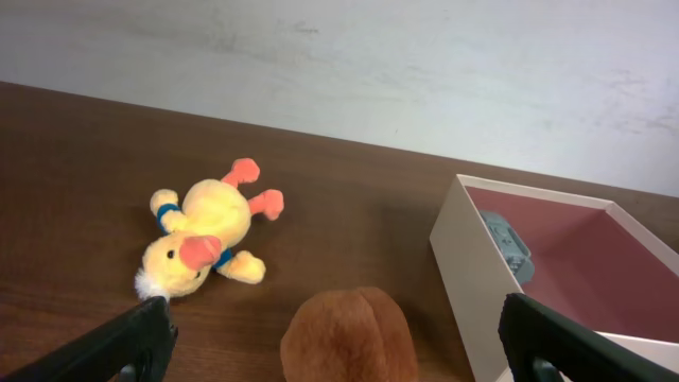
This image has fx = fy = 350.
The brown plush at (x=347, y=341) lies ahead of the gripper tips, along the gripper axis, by 6.3 centimeters.
